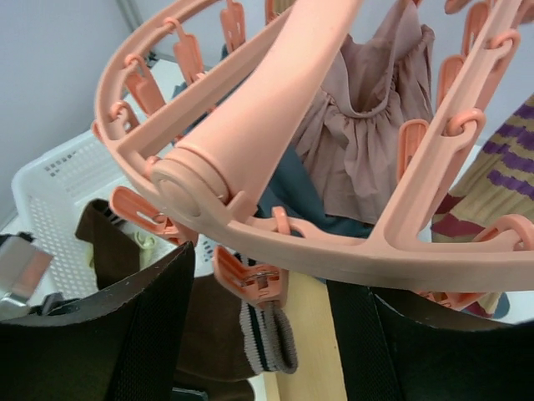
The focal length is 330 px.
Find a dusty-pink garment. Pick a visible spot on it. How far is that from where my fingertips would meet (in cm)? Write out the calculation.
Where the fingertips would meet: at (258, 247), depth ≈ 14.9 cm
Dusty-pink garment: at (375, 88), depth ≈ 37.5 cm
Forward = object depth − fingertip depth = 37.5 − 14.9 = 22.6 cm
Right of the fingertips ≈ 12.9 cm
Down from the fingertips ≈ -15.3 cm
Distance = √(forward² + right² + down²) = √(22.6² + 12.9² + (-15.3)²) = 30.2 cm
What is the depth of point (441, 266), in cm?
8.5
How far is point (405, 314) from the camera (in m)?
0.072
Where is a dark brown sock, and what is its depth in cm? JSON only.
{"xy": [115, 254], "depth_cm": 52.4}
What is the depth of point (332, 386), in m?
0.446
